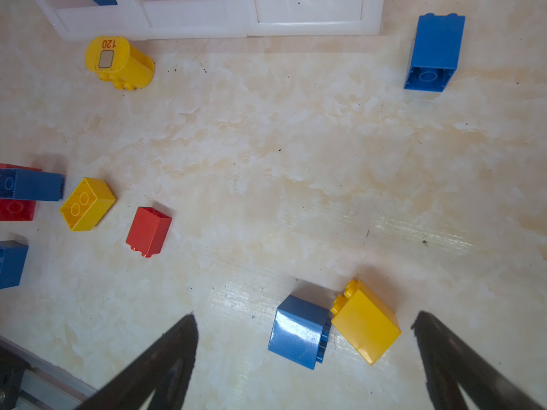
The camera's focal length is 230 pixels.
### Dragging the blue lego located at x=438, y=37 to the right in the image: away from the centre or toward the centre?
away from the centre

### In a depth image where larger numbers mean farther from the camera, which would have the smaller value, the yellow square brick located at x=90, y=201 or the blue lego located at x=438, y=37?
the blue lego

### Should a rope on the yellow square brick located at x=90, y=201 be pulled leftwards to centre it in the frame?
no

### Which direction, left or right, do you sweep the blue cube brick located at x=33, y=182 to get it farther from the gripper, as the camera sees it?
left

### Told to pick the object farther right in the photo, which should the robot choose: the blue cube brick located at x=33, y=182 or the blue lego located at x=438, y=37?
the blue lego

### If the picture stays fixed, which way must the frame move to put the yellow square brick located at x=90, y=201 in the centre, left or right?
left

